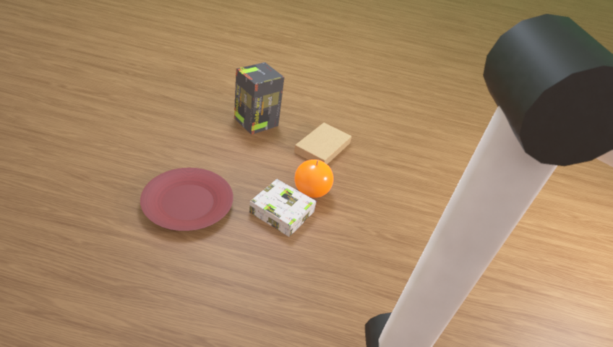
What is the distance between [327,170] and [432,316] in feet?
1.475

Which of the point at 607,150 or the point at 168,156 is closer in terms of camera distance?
the point at 607,150

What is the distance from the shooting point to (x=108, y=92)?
0.955 meters

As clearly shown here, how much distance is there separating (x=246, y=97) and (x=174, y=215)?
29.6 centimetres

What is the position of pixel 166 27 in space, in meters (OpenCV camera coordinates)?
(-0.407, -0.426, 1.249)

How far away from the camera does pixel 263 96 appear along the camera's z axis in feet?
2.850

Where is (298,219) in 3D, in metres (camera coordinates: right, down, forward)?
(-0.014, 0.076, 0.711)

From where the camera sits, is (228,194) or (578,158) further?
(228,194)

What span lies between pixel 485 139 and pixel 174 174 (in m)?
0.619

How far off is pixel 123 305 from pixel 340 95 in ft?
2.363

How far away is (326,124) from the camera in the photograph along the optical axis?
0.948 metres

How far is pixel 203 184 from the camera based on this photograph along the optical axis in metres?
0.770

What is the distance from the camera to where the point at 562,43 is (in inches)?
8.24

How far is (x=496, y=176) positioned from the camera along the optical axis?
0.819 feet

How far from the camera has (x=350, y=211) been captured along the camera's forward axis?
2.567 feet

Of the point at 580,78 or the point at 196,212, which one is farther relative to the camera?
the point at 196,212

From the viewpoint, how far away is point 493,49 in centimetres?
24.6
